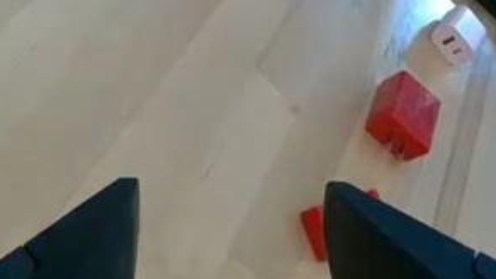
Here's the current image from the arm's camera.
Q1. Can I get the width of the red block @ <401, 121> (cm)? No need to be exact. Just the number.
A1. 6

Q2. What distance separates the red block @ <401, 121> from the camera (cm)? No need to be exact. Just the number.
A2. 41

